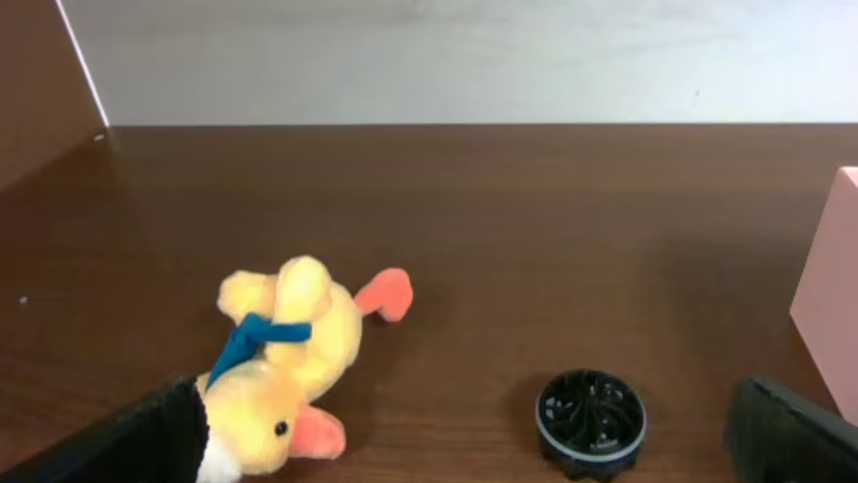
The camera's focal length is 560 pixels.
If the black ridged disc and the yellow plush duck got mixed up and traded places, where would the yellow plush duck sit relative to the black ridged disc afterward, right or left? Right
If the black ridged disc and the yellow plush duck traded places, would the black ridged disc end up to the right or left of the yellow plush duck? Left
